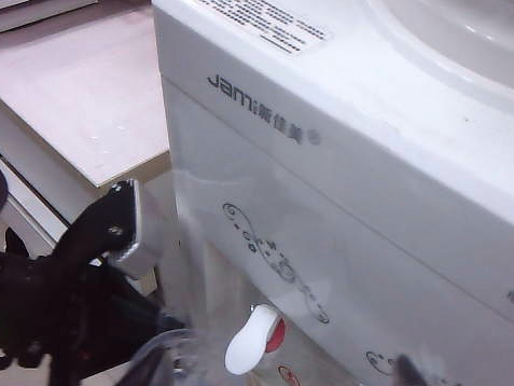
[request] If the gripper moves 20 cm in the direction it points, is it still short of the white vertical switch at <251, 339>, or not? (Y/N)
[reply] N
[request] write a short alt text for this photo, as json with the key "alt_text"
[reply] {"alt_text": "close-up, tilted view of a white appliance with a jami logo, swirly decorations and a white lever, with black gripper parts at the left edge"}
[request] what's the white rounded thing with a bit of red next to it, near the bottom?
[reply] a dispenser tap lever
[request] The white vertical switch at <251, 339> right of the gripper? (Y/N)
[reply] N
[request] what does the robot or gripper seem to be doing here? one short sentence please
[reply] it seems to be getting water from a dispenser.
